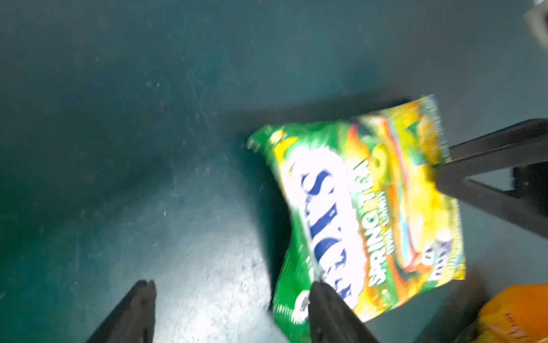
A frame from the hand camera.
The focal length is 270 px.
> So how far away from us is the point at (19, 85) in this picture? Use a full sentence.
The camera is separated from the point at (19, 85) by 4 inches.
> Say which is nearer to the lens: the point at (40, 117) or the small green-yellow bag at (362, 213). Use a full sentence.
Of the point at (40, 117) and the small green-yellow bag at (362, 213), the shallower in depth is the point at (40, 117).
> Relative to the camera, is the point at (429, 246) nearer than the point at (259, 270)?
No
> Estimate the camera's range to the point at (374, 264). Use a full sentence.
The distance from the camera to the point at (374, 264) is 7 inches.
> How far is the point at (34, 284) from where the picture was taken? Use a full sentence.
The distance from the camera to the point at (34, 284) is 4 inches.
